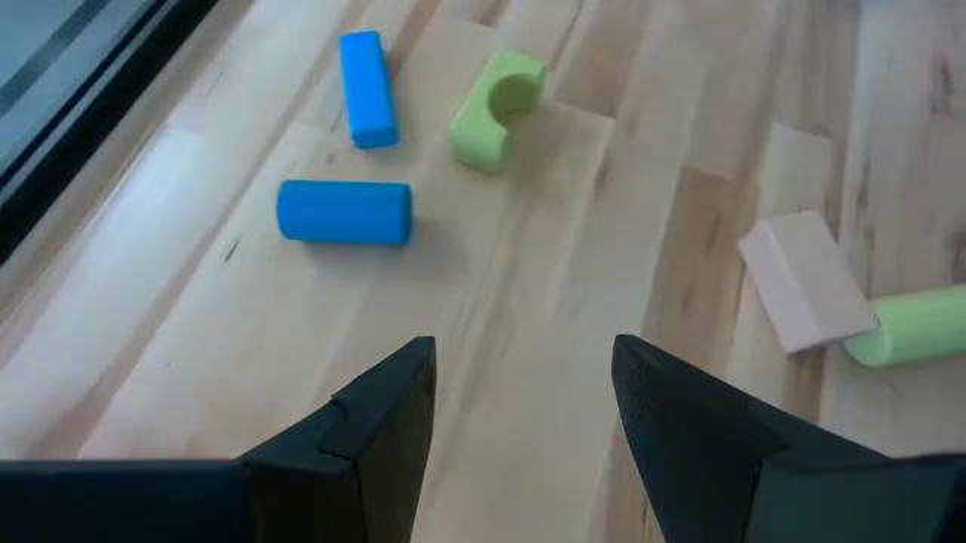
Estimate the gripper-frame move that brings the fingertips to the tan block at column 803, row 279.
13.4cm to the right / 2.1cm down / 11.0cm forward
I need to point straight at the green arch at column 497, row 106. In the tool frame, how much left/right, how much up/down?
0.5cm to the left / 5.1cm up
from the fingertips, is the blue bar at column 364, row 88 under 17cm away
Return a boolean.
False
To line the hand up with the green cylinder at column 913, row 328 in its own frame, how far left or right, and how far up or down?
17.8cm to the right / 3.9cm down
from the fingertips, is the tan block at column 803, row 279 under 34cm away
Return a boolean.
True
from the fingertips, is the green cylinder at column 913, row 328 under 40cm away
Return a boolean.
True
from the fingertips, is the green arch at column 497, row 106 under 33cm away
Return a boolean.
True
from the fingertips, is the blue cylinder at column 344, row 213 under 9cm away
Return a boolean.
False
